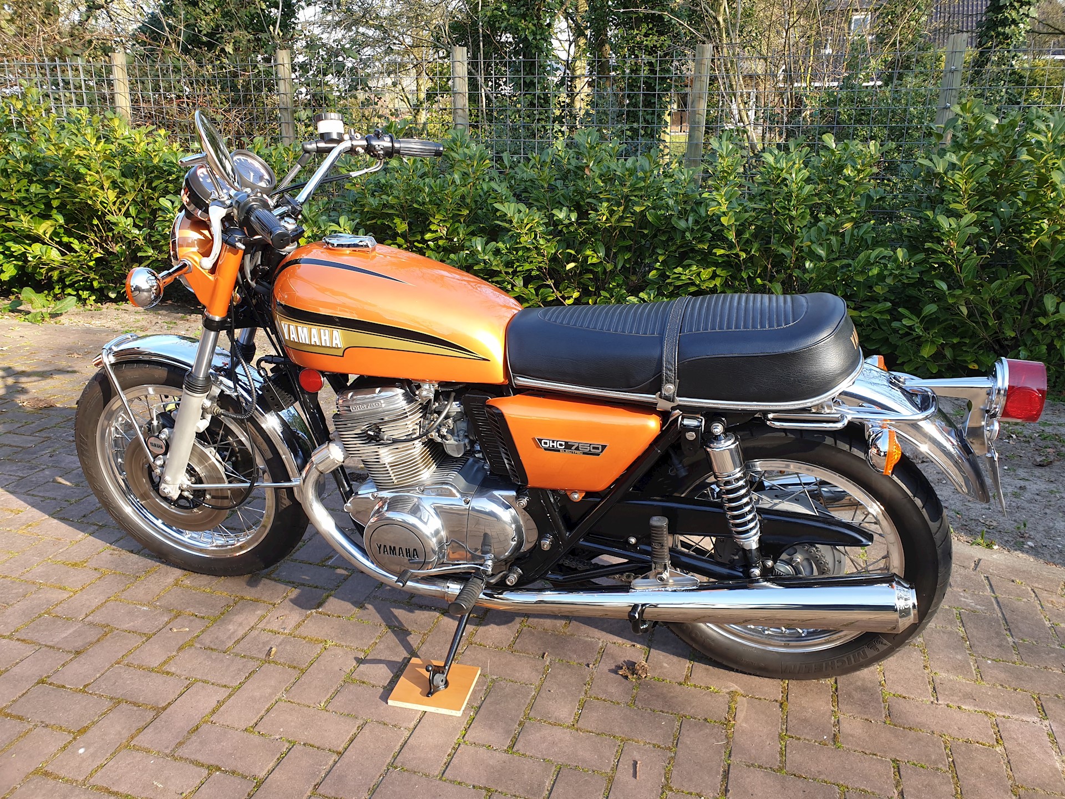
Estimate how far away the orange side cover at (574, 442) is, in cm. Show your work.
Opposite edges: (486, 407), (661, 428)
Actual size ≈ 34.8 cm
Apparent size = √((661 − 486)² + (428 − 407)²) = 176 px
Focal length ≈ 800 px
Depth = focal length × actual size / apparent size = 800 × 34.8 / 176 = 158.2 cm
